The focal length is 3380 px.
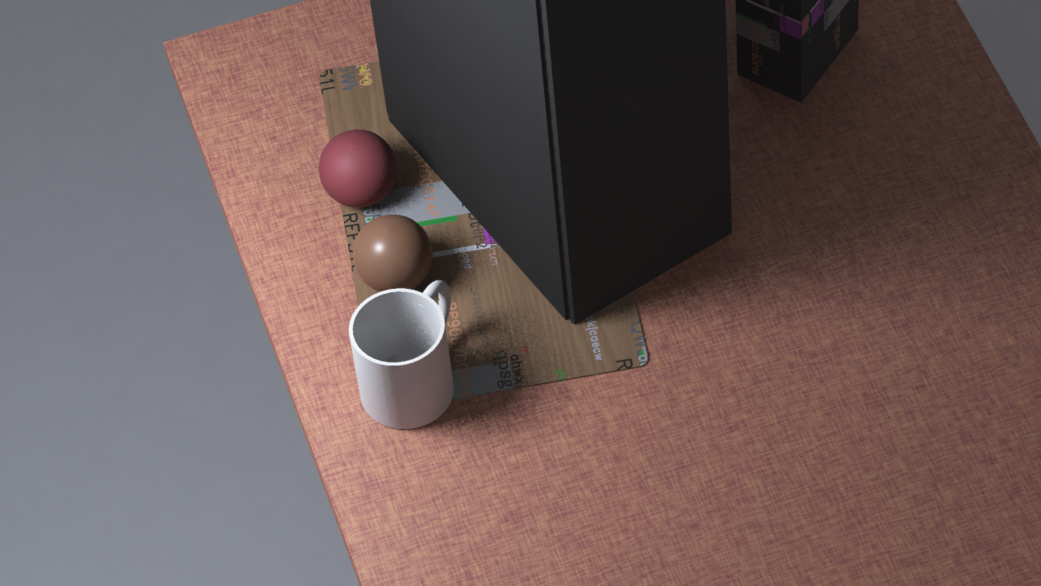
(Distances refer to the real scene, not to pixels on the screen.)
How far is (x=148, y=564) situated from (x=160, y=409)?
197 mm

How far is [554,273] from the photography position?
2774mm

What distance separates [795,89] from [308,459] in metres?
0.867

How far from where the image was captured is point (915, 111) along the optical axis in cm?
292.4

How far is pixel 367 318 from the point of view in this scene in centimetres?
273.8

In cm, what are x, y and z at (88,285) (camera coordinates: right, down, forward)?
(-47.8, -0.9, 373.4)

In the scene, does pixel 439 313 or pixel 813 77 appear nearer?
pixel 439 313

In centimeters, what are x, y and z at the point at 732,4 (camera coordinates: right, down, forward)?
(18.9, -25.7, 301.4)

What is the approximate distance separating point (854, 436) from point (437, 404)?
1.109 ft

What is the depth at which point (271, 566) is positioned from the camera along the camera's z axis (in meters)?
3.492

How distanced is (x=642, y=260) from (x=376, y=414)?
0.846 ft

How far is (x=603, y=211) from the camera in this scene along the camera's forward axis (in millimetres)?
2719

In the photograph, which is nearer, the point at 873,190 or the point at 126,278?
the point at 873,190

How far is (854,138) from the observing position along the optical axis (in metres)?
2.910

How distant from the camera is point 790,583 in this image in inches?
103.96

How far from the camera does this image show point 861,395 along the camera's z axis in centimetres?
274.5

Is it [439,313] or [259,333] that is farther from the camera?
[259,333]

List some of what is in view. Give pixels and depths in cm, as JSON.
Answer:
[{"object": "mug", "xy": [403, 356], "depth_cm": 279.4}]
